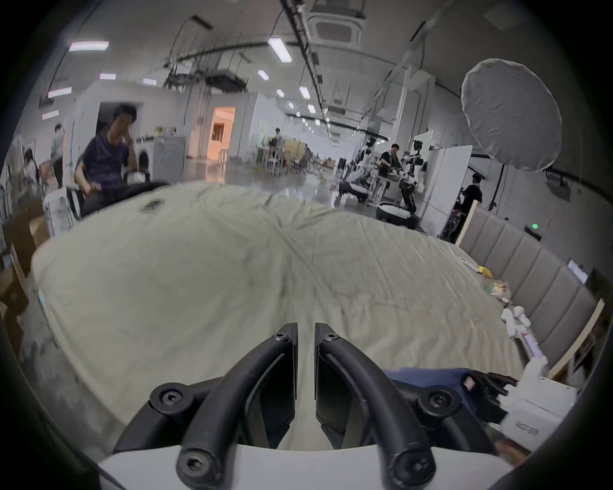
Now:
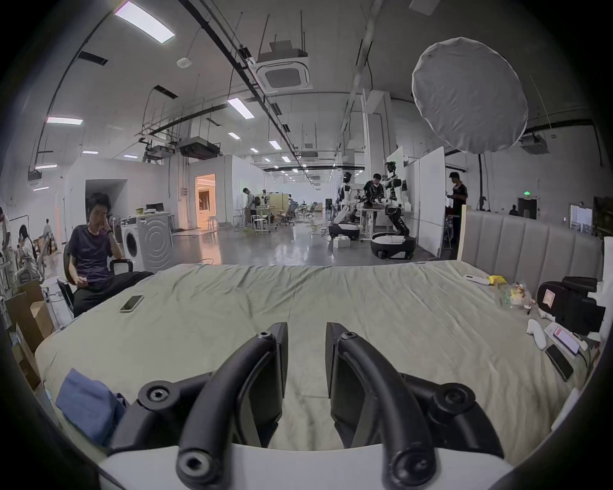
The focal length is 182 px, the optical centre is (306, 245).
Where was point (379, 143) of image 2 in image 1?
[410, 121]
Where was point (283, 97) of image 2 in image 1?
[325, 49]
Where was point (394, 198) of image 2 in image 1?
[411, 174]
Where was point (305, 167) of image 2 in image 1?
[328, 122]
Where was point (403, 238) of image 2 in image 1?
[409, 214]
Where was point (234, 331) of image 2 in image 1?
[267, 236]
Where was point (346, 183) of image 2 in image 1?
[368, 146]
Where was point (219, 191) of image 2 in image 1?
[236, 125]
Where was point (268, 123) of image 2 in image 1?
[302, 70]
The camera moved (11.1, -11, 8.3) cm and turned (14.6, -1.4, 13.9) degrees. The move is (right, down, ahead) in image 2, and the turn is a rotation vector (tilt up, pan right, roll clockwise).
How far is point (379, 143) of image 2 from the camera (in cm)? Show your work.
Same point in image 1: (410, 121)
Lens distortion: too large to triangulate
Estimated depth ≈ 519.8 cm
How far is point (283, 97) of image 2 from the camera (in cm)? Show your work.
Same point in image 1: (325, 49)
Lens distortion: too large to triangulate
Estimated depth ≈ 518.6 cm
